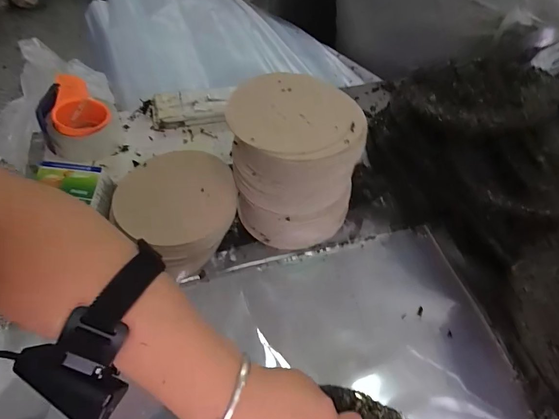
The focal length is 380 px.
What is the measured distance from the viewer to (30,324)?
0.245 meters

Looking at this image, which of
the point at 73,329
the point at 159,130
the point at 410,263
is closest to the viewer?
the point at 73,329

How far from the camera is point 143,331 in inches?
9.69

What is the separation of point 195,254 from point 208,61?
717 millimetres

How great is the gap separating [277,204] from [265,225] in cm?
5.0

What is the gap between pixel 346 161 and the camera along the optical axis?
43.9cm

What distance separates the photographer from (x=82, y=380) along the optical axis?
0.263 metres

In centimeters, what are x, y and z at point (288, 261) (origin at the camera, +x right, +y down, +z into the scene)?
(1.4, 7.2, 52.5)

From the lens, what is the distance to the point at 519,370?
0.440m

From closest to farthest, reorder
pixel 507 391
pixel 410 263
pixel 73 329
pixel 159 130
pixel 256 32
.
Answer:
pixel 73 329, pixel 507 391, pixel 410 263, pixel 159 130, pixel 256 32

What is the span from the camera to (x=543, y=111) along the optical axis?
0.448 metres

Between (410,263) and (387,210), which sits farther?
(387,210)

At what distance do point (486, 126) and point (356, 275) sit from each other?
0.846 feet

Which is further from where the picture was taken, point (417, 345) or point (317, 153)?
point (417, 345)

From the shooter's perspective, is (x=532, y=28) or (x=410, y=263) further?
(x=532, y=28)

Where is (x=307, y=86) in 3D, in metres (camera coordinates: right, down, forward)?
(0.039, -0.167, 0.507)

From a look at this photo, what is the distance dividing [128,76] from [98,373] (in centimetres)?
105.6

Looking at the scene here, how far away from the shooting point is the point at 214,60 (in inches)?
40.25

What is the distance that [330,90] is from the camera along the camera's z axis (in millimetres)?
504

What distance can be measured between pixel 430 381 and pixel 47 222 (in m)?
0.439

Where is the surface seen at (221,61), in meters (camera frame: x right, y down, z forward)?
(-0.154, -0.401, 1.019)

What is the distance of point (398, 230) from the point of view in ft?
1.851

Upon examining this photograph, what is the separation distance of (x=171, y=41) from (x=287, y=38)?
1.042 ft
